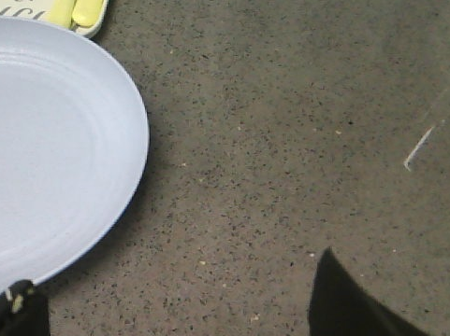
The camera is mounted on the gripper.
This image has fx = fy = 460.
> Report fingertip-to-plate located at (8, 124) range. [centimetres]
25.3 centimetres
